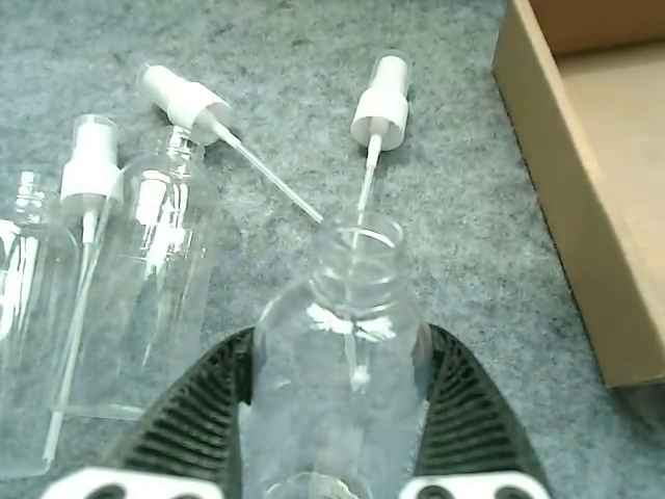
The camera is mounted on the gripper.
The scene depth at the spot at 171,75 is 21.0 cm.
Measured in 3D, the distance from the spot at 171,75 to the spot at 169,286 is 9.5 cm.
Along the camera's viewing axis, the spot at 42,376 is 17.9 cm out.
In this image, the depth of the spot at 169,286 is roughly 19.1 cm.
Seen from the camera, the spot at 206,258 lies at a depth of 19.4 cm.
Seen from the camera, the spot at 600,454 lies at a depth of 16.1 cm.
